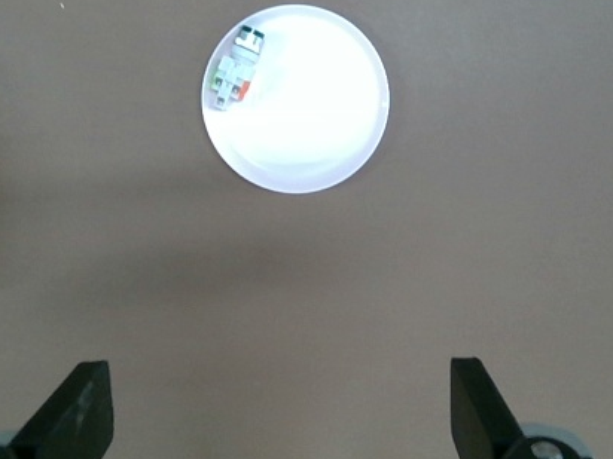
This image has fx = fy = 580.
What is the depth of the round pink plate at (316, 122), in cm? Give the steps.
Actual size ≈ 18.6 cm
Opposite edges: (295, 5), (295, 193)
Size in the image = 193 − 5 = 188 px
Distance = focal length × actual size ÷ size in the image = 580 × 18.6 ÷ 188 = 57.4 cm
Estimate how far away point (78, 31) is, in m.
0.577
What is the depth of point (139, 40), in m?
0.577
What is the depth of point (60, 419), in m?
0.120
